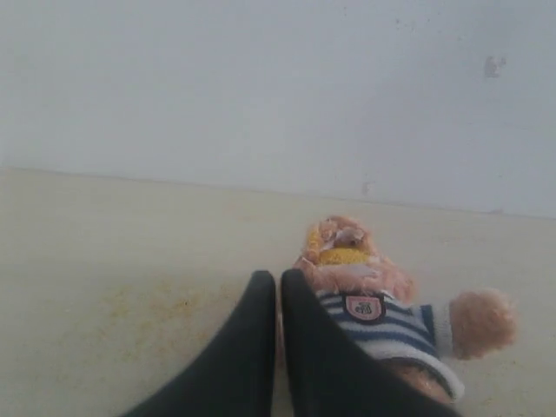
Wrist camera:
How far off is point (234, 259) from whoever took this picture? Roughly is fine.
Answer:
about 518 mm
Length of the straight line joining the teddy bear near (373, 301) and point (506, 397)? Roughly is fine.
Answer:
about 158 mm
what is distance of the teddy bear near (373, 301) to the camera
Roughly is fine.
Answer:
about 337 mm
I'd like to know which is nearer the camera: point (225, 83) or point (506, 397).
Answer:
point (506, 397)
What's the as-the-crow-flies distance from point (482, 41) to point (225, 83)? Roughly is fine.
Answer:
about 367 mm
Is point (458, 290) nearer than 700 mm to the camera or not? Write 1 for yes and 0 for no.
Answer:
1
